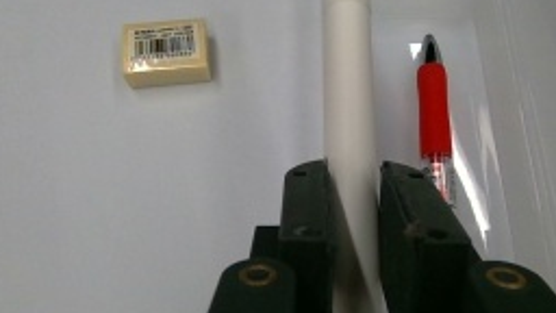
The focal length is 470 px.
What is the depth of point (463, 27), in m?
0.21
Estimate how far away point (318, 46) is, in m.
0.20
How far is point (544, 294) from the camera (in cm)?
6.2
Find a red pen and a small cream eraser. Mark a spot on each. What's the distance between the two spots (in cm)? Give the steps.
Red pen: at (435, 118), depth ≈ 17.6 cm
Small cream eraser: at (163, 51), depth ≈ 18.0 cm
Difference across the image ≈ 10.6 cm
Depth difference = 18.0 - 17.6 = 0.4 cm
Distance = √(difference across the image² + depth difference²) = √(10.6² + 0.4²) = 10.6 cm
